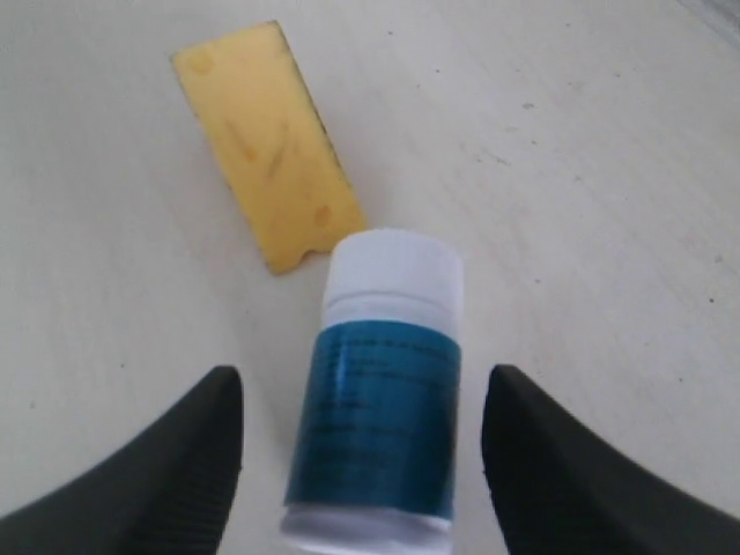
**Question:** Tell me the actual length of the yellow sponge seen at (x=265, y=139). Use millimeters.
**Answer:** around 70 mm

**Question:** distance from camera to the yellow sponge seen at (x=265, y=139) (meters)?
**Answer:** around 0.170 m

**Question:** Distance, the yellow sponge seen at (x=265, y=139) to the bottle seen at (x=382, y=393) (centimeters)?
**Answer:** around 9.3 cm

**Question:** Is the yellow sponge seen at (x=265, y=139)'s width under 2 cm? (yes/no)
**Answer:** no

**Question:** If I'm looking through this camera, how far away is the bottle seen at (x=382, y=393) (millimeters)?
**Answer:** around 109 mm

